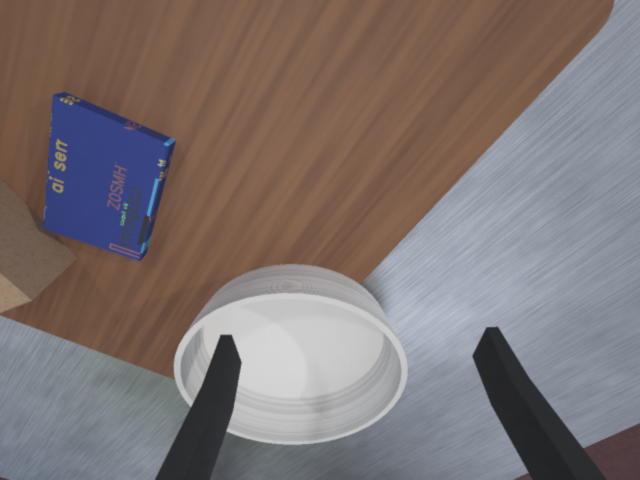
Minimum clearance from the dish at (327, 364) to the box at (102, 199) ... 4.2 centimeters
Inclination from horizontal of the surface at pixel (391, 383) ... 82°
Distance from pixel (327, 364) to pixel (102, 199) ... 17.1 centimeters
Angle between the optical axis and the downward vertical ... 31°
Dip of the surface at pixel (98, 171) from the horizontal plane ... 0°
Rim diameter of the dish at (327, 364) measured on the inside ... 13.0 centimeters
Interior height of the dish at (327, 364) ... 3.0 centimeters
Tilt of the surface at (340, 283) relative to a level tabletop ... 79°
